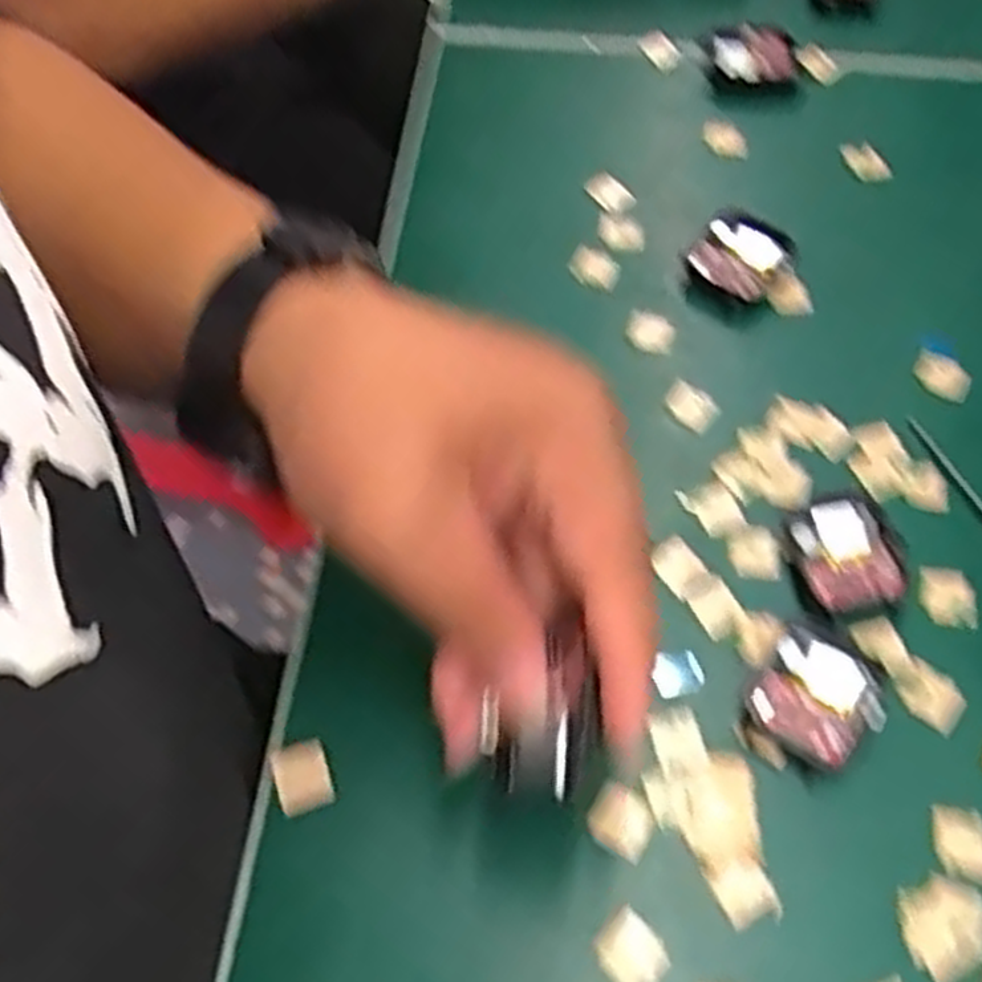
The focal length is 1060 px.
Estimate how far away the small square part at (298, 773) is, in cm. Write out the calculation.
Opposite edges: (292, 743), (311, 811)
Real span ≈ 2.2 cm
Span in the image = √((311 − 292)² + (811 − 743)²) = 71 px
Distance from the camera = focal length × real span / span in the image = 1060 × 2.2 / 71 = 32.8 cm
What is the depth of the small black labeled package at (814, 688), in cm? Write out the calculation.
Opposite edges: (772, 649), (881, 729)
Real span ≈ 4.4 cm
Span in the image = √((881 − 772)² + (729 − 649)²) = 135 px
Distance from the camera = focal length × real span / span in the image = 1060 × 4.4 / 135 = 34.5 cm
